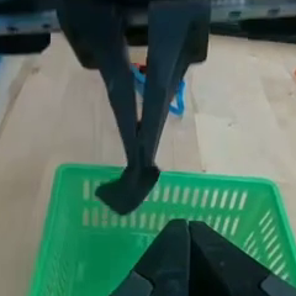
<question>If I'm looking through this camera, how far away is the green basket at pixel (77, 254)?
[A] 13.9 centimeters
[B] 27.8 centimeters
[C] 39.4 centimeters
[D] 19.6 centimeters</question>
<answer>[B] 27.8 centimeters</answer>
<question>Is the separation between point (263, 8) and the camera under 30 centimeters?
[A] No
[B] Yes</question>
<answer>[B] Yes</answer>
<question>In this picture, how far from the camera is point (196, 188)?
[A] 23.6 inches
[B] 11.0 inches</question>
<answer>[B] 11.0 inches</answer>
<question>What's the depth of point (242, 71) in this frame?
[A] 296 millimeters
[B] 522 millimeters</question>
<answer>[B] 522 millimeters</answer>
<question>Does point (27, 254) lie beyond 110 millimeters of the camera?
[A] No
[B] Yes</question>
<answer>[B] Yes</answer>
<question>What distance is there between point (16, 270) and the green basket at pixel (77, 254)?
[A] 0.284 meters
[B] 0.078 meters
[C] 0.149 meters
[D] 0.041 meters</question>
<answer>[D] 0.041 meters</answer>
